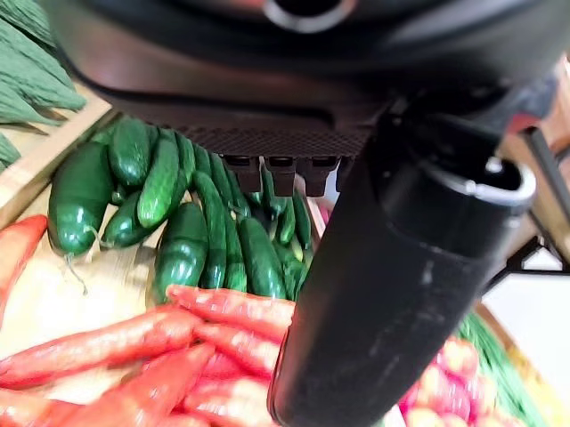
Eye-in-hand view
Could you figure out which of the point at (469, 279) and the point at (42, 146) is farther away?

point at (42, 146)

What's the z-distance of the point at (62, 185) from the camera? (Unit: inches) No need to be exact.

10

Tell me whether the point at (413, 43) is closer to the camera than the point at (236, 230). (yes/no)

yes

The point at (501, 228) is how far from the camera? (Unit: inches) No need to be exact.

2

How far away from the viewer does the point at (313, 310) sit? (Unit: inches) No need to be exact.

3

